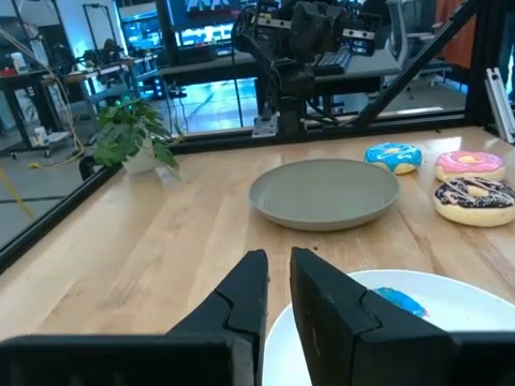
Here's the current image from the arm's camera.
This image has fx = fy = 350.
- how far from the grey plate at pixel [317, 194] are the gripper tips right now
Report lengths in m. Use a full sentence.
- The grey plate sits 0.390 meters from the gripper's fingertips.
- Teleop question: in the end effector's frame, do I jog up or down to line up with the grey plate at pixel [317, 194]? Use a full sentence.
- In gripper coordinates, pointing straight at the grey plate at pixel [317, 194] requires the gripper to move down.
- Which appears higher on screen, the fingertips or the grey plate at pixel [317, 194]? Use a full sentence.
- The grey plate at pixel [317, 194] is higher in the shot.
